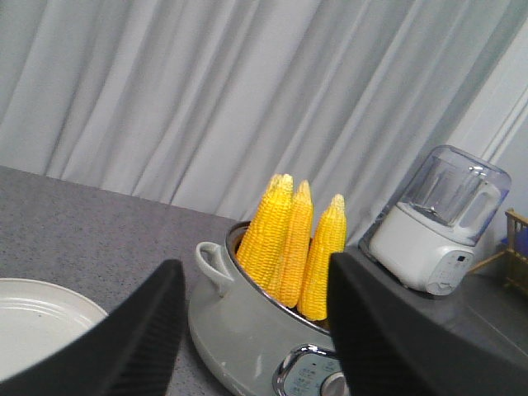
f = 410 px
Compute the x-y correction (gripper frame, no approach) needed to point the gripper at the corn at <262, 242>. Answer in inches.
Right: 0.6 in / down: 6.8 in
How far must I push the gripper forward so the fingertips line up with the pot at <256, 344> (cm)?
23.3 cm
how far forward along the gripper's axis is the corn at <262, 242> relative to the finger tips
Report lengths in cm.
31.9 cm
